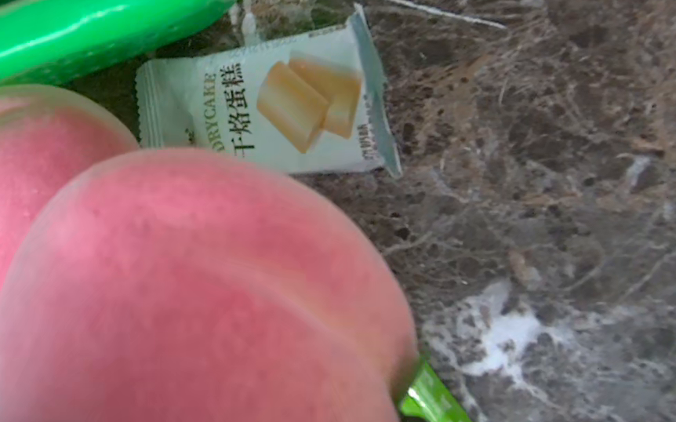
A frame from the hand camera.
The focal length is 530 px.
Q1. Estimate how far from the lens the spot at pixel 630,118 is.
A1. ~0.190 m

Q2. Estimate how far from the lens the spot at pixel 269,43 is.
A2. ~0.172 m

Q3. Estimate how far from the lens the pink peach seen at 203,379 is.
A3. ~0.068 m

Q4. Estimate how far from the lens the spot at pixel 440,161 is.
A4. ~0.187 m

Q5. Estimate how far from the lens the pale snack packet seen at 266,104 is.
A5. ~0.171 m

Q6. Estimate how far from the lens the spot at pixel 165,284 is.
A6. ~0.069 m

